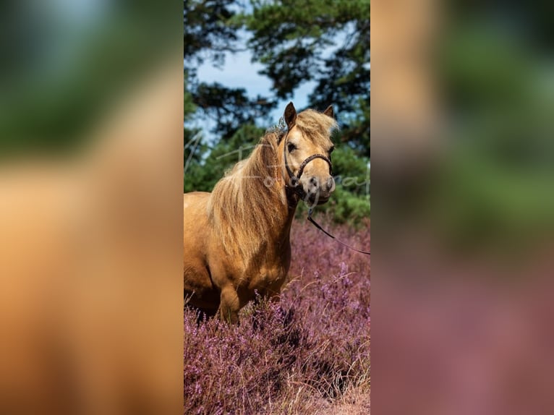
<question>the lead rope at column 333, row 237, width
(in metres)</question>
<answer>0.012 m</answer>
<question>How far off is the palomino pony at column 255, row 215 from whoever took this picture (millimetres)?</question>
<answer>4267 mm</answer>
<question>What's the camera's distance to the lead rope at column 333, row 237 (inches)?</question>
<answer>161.0 in</answer>
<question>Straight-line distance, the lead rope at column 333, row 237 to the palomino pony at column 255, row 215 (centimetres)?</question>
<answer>47.6 cm</answer>
